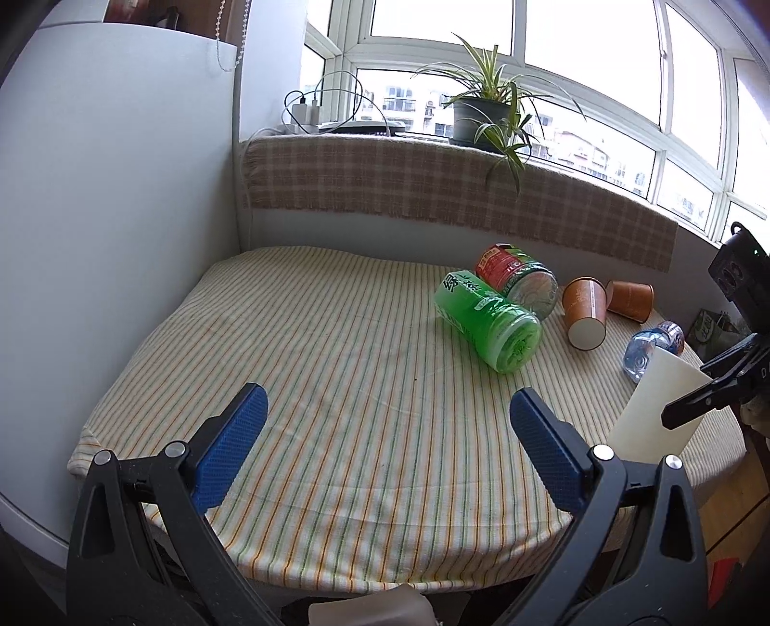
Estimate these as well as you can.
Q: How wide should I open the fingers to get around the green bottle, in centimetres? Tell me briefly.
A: roughly 5.4 cm
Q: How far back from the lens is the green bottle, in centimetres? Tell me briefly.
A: It's about 24.7 cm away.
